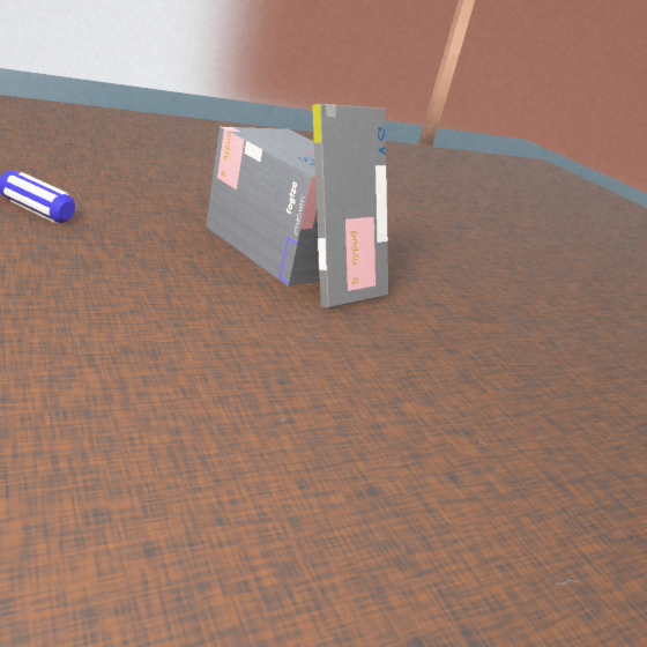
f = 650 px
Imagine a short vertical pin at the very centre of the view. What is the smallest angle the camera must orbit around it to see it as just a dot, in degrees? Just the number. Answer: 63
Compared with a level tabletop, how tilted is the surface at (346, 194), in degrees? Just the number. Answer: 68
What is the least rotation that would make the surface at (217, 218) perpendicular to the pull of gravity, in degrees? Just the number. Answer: 90
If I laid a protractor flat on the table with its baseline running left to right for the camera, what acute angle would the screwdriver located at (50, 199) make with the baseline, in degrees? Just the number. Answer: 30
